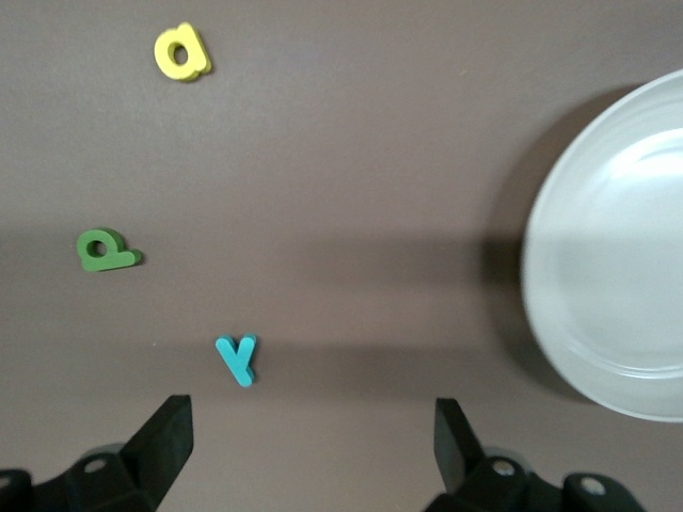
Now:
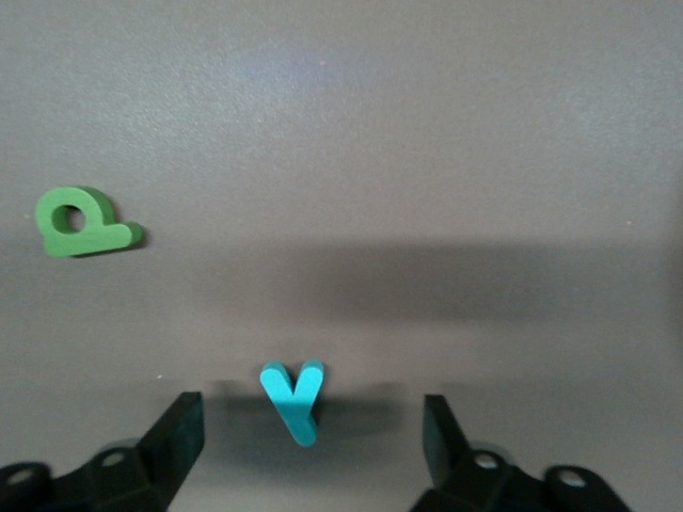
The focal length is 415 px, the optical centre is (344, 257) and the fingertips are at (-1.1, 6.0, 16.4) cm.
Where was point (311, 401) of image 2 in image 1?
[248, 359]
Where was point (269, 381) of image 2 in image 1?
[221, 346]
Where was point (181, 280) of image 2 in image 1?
[167, 283]
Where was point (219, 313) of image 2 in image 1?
[190, 303]
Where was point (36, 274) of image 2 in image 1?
[76, 280]
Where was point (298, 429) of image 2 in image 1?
[240, 376]
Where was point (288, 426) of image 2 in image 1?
[233, 373]
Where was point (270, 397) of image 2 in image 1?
[222, 356]
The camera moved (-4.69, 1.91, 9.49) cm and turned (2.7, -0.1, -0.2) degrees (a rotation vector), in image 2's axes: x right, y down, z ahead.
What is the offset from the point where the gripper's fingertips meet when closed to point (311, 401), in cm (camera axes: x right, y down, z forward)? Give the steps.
Same point in image 1: (248, 359)
Lens distortion: small
With the camera's turn undone = (248, 359) rotated by (-2.7, 0.1, 0.2) degrees = (247, 380)
Parallax in x = 247 - 311 = -64 px
Pixels from centre = 247 - 344 = -97 px
Depth = (focal length × move right - pixels from centre × move ahead) / parallax = (415 × (-4.69) - (-97) × 9.49) / (-64) = (-1946.35 - (-920.53)) / (-64) = -1025.82 / (-64) = 16.0 cm
Right of the camera = (x - centre x) × depth / focal length = (311 - 344) × 16.0 / 415 = -1.3 cm
Down from the camera = (y - centre y) × depth / focal length = (401 - 257) × 16.0 / 415 = 5.6 cm
Offset = (right, down, depth) - fingertips = (-1.3, 5.6, 16.0) - (-1.1, 6.0, 16.4) = (-0.2, -0.4, -0.4) cm
Between the fingers? yes
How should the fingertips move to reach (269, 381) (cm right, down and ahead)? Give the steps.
Same point in image 1: (221, 346)
Lens distortion: small
With the camera's turn undone = (221, 346) rotated by (-2.7, 0.1, 0.2) degrees = (220, 366)
Parallax in x = 220 - 269 = -49 px
Pixels from centre = 220 - 344 = -124 px
Depth = (focal length × move right - pixels from centre × move ahead) / parallax = (415 × (-4.69) - (-124) × 9.49) / (-49) = (-1946.35 - (-1176.76)) / (-49) = -769.59 / (-49) = 15.7 cm
Right of the camera = (x - centre x) × depth / focal length = (269 - 344) × 15.7 / 415 = -2.8 cm
Down from the camera = (y - centre y) × depth / focal length = (381 - 257) × 15.7 / 415 = 4.7 cm
Offset = (right, down, depth) - fingertips = (-2.8, 4.7, 15.7) - (-1.1, 6.0, 16.4) = (-1.7, -1.3, -0.7) cm
Between the fingers? maybe
